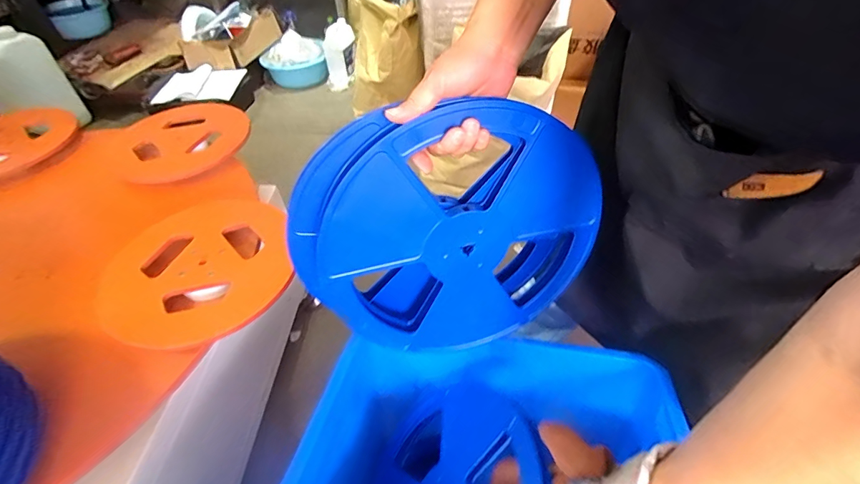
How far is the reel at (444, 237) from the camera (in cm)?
46.9
